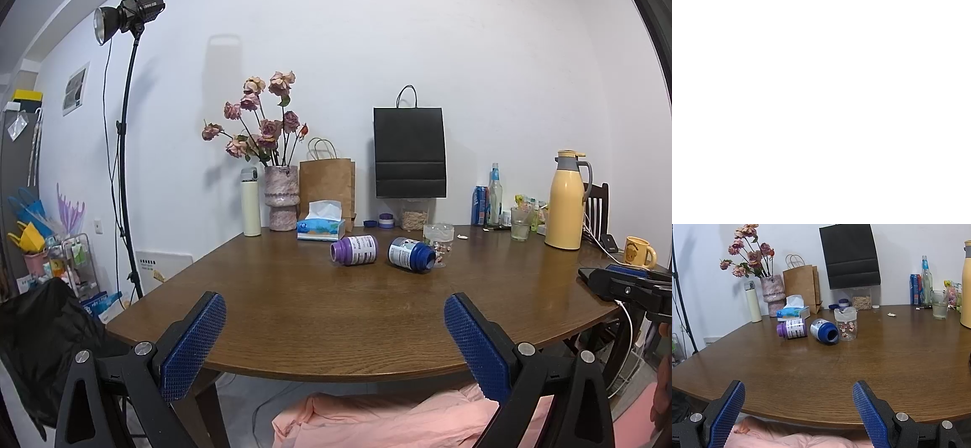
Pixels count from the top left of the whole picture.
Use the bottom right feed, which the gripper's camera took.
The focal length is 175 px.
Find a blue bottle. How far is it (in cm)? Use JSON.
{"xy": [824, 331], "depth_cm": 48.6}
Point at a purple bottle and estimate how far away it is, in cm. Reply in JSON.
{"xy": [791, 328], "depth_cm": 58.0}
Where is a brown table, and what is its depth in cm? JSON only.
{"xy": [872, 368], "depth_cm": 34.7}
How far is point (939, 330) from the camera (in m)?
0.438
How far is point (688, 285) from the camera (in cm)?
133.9
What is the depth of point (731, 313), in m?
1.265
